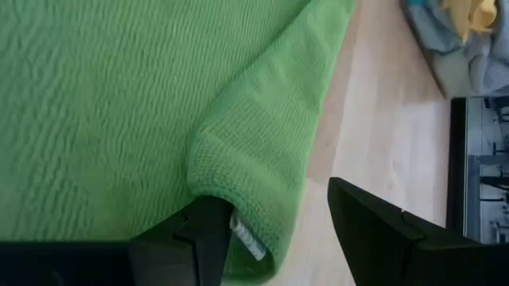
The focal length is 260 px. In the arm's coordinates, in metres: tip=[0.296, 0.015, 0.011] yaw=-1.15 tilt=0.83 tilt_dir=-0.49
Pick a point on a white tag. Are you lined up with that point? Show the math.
White tag: pixel (248, 237)
Spot straight below the gripper: (270, 187)
Error right in the image ≈ -0.014 m
Error up in the image ≈ -0.018 m
Image right, in the arm's axes = (cos(yaw), sin(yaw)) = (cos(-1.15), sin(-1.15)) = (0.408, -0.913)
Image up, in the arm's axes = (-sin(yaw), cos(yaw)) = (0.913, 0.408)
Move = error right × image right + error up × image up = -0.014 × (0.408, -0.913) + (-0.018) × (0.913, 0.408) = (-0.022, 0.005) m
Goal = tip + move = (0.296, 0.015) + (-0.022, 0.005) = (0.274, 0.020) m
Length of the move = √((-0.022)² + 0.005²) = 0.023 m
Lined up (within 0.02 m)? 0.023 ≥ 0.02, so no
